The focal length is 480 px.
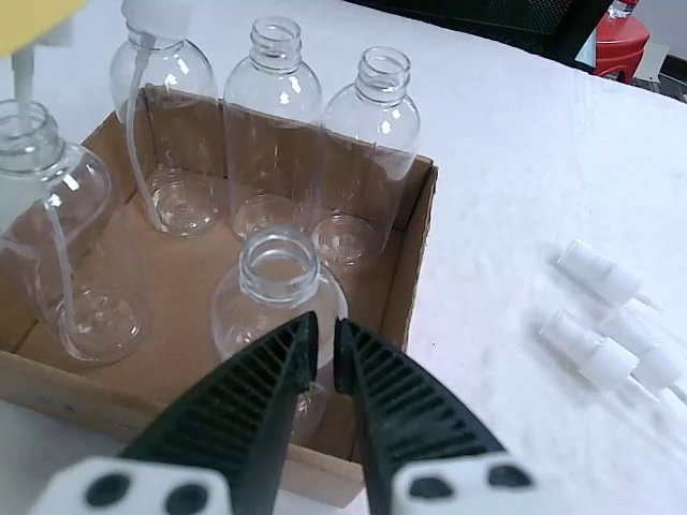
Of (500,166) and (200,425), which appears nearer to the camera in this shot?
(200,425)

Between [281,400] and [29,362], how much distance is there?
110 millimetres

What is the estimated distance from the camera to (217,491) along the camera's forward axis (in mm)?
71

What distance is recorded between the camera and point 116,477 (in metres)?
0.072

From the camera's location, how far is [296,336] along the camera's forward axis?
12.5 centimetres

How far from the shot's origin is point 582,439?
232 millimetres

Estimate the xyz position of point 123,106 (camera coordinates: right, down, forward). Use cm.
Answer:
(-9.7, -6.4, 20.5)

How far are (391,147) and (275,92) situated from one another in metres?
0.052

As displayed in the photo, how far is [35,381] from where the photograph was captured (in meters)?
0.168

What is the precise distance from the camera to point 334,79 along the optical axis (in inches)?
14.62

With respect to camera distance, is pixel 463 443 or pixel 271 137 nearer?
pixel 463 443

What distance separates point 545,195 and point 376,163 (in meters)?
0.170

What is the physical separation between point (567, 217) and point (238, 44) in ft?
0.905

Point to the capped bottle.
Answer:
(173, 141)

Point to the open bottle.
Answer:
(64, 247)

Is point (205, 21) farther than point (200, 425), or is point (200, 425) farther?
point (205, 21)

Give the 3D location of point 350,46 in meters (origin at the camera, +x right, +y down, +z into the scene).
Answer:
(-0.003, -0.174, 0.400)

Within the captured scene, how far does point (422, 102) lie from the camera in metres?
0.372

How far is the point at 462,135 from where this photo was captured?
0.357m
